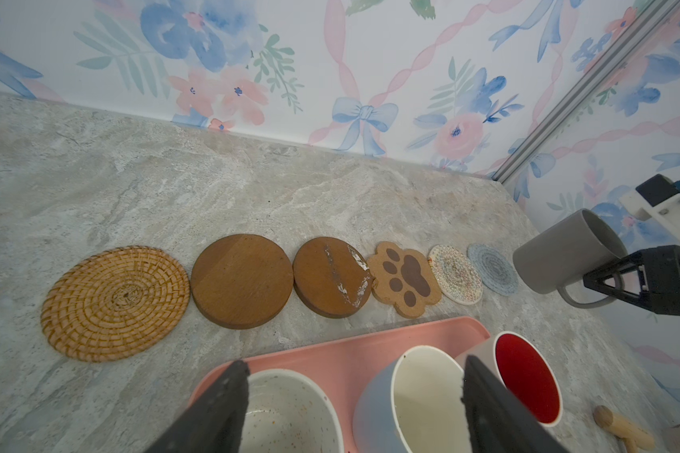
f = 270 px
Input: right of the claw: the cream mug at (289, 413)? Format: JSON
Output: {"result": false}
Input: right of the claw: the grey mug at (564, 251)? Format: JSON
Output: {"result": true}
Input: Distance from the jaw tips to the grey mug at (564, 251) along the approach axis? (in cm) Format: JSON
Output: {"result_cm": 25.5}
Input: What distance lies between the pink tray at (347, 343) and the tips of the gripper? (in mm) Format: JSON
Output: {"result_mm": 223}
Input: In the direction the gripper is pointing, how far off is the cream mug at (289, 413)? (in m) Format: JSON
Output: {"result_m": 0.066}
